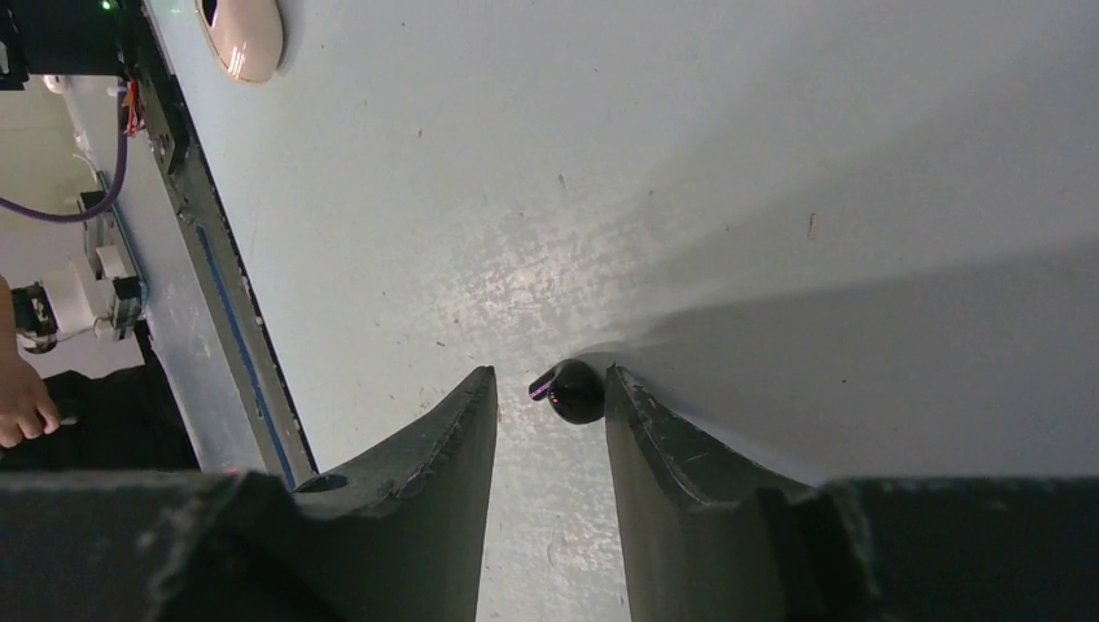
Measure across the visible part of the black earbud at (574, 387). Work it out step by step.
Actual size ≈ 1.7 cm
Edges: (557, 414), (589, 366)
Apparent size = √((589 - 557)² + (414 - 366)²) = 58 px
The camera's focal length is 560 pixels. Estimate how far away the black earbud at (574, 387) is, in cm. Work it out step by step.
Depth = focal length · actual size / apparent size = 560 · 1.7 / 58 = 16.4 cm
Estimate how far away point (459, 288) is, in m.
0.194
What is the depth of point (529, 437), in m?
0.188
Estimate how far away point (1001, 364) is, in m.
0.088
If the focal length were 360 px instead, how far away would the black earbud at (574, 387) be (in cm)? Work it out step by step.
Depth = focal length · actual size / apparent size = 360 · 1.7 / 58 = 10.6 cm
